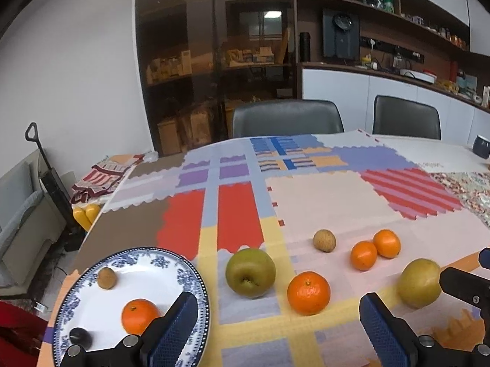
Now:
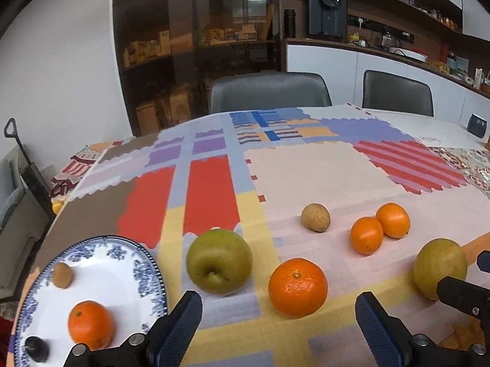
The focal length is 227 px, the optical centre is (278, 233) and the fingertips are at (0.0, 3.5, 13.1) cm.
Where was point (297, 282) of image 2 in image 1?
[308, 288]
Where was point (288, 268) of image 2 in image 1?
[302, 278]
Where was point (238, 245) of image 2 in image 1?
[267, 260]
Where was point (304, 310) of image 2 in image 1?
[313, 309]
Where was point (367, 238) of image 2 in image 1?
[363, 258]
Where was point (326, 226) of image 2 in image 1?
[332, 247]
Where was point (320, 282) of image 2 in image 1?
[325, 288]
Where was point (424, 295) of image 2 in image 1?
[407, 303]
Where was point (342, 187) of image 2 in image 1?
[347, 214]
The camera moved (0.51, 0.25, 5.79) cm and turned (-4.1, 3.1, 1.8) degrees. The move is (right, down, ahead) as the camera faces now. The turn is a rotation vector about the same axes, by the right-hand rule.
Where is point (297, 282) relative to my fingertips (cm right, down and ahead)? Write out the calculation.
Match in image 1: (308, 288)
Lens distortion: small
With the camera's turn undone = (308, 288) rotated by (4.1, -3.1, -1.8) degrees = (297, 270)
Parallax in y = 270 - 282 = -12 px
Pixels from centre = 270 - 233 = 37 px
Depth = (focal length × move down - pixels from centre × move ahead) / parallax = (227 × 0.25 - 37 × 5.79) / (-12) = (56.75 - 214.23) / (-12) = -157.48 / (-12) = 13.1 cm
Right of the camera = (x - centre x) × depth / focal length = (297 - 278) × 13.1 / 227 = 1.1 cm
Down from the camera = (y - centre y) × depth / focal length = (282 - 233) × 13.1 / 227 = 2.8 cm
Offset = (right, down, depth) - fingertips = (1.1, 2.8, 13.1) - (0.0, 3.5, 13.1) = (1.1, -0.7, 0.0) cm
Between the fingers? yes
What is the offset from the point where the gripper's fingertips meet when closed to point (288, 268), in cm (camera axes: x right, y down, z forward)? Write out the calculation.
Match in image 1: (302, 278)
Lens distortion: small
With the camera's turn undone = (302, 278) rotated by (4.1, -3.1, -1.8) degrees = (291, 261)
Parallax in y = 261 - 268 = -7 px, too small to triangulate
Estimated depth ≈ 14.4 cm
Right of the camera = (x - centre x) × depth / focal length = (288 - 278) × 14.4 / 227 = 0.6 cm
Down from the camera = (y - centre y) × depth / focal length = (268 - 233) × 14.4 / 227 = 2.2 cm
Offset = (right, down, depth) - fingertips = (0.6, 2.2, 14.4) - (0.0, 3.5, 13.1) = (0.6, -1.3, 1.3) cm
Between the fingers? no
